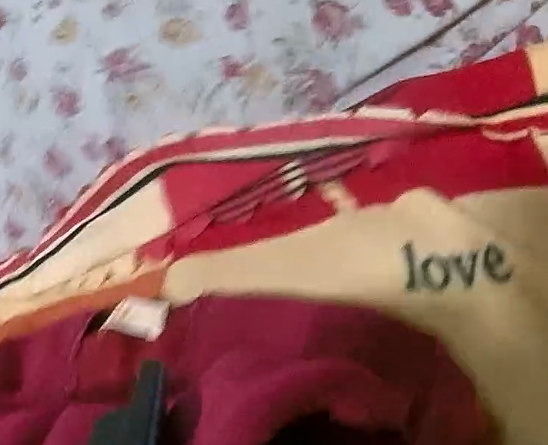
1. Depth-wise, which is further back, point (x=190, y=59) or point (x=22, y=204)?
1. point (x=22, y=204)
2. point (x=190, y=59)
1
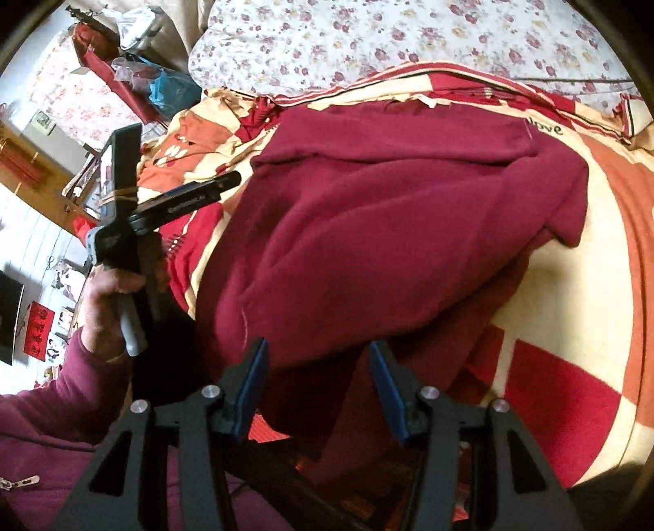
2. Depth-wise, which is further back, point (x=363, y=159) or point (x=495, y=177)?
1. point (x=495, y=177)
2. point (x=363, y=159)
2
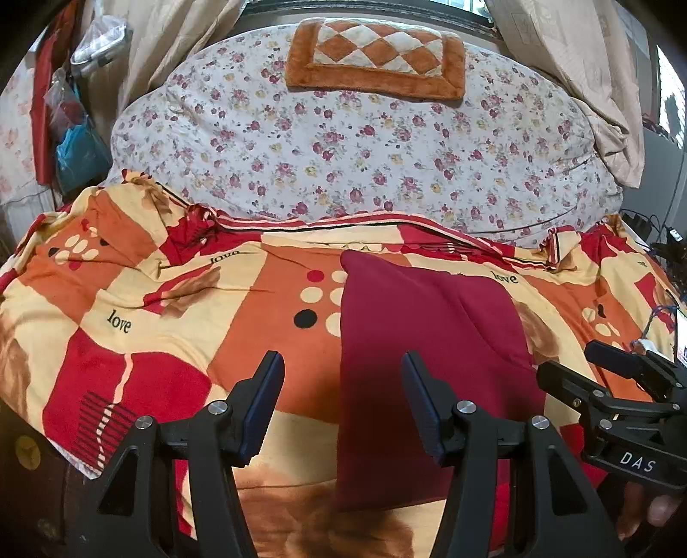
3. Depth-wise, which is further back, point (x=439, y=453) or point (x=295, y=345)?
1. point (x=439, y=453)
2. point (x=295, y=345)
2
